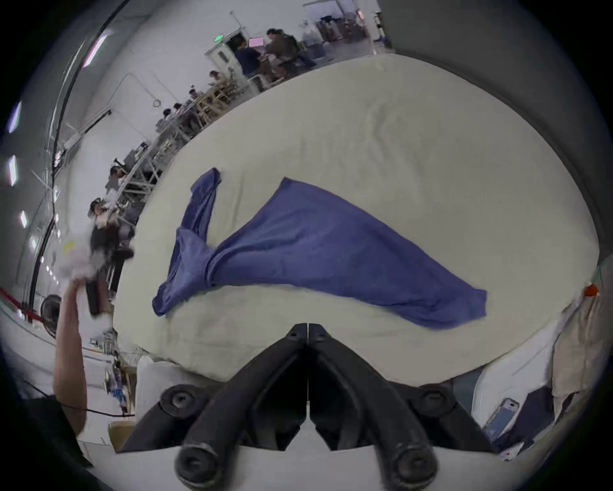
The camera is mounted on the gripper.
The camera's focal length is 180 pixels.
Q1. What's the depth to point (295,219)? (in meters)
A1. 0.310 meters

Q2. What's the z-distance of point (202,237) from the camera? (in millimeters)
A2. 419 millimeters

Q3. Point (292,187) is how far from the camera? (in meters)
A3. 0.346 meters

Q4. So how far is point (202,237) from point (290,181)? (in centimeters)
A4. 26.7 centimeters

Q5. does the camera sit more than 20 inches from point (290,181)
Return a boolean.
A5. False

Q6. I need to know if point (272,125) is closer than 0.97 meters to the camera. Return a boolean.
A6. True

